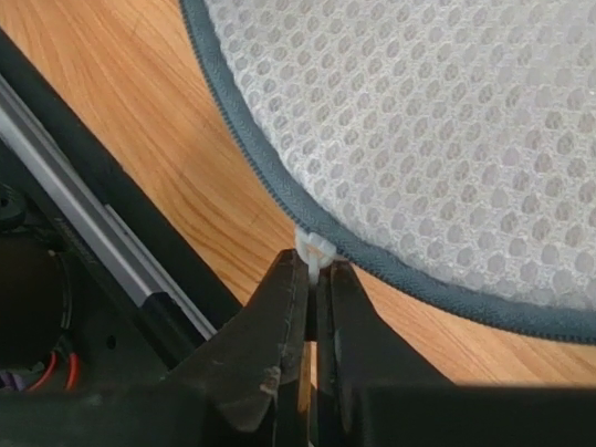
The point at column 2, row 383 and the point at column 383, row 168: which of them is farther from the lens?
The point at column 2, row 383.
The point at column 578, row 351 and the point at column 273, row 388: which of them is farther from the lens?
The point at column 578, row 351.
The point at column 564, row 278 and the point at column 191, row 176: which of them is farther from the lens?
The point at column 191, row 176.
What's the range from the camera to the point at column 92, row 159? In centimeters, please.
34.4 centimetres.
